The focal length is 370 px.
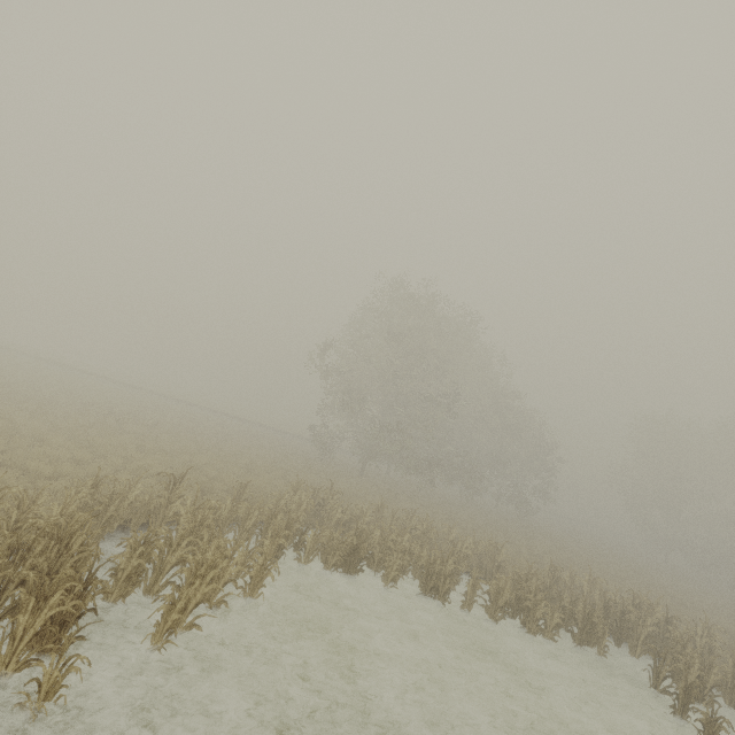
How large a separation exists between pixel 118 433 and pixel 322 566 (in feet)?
44.5

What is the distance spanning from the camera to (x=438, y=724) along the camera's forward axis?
7.71m

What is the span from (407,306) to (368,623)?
73.4 ft

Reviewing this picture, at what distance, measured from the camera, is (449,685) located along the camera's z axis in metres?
9.13

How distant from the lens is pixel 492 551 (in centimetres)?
1655

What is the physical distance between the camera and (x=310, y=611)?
10203 mm

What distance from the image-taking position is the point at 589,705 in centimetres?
1019

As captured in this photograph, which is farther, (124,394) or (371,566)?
(124,394)

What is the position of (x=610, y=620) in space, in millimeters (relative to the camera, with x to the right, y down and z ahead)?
(9997, 10422, 15125)

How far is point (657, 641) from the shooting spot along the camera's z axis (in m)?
14.1

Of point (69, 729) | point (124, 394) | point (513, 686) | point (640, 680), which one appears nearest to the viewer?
point (69, 729)

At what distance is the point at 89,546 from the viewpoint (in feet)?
21.5

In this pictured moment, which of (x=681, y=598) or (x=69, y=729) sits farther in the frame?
(x=681, y=598)

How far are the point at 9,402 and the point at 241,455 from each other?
11429 mm

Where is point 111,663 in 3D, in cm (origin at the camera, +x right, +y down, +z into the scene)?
(-440, 509, 633)

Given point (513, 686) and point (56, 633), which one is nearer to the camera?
point (56, 633)

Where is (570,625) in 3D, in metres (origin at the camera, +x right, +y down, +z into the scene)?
(7.14, 9.08, 12.95)

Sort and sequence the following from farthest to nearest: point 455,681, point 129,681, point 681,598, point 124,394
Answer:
point 124,394 > point 681,598 > point 455,681 > point 129,681

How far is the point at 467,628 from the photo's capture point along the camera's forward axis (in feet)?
39.8
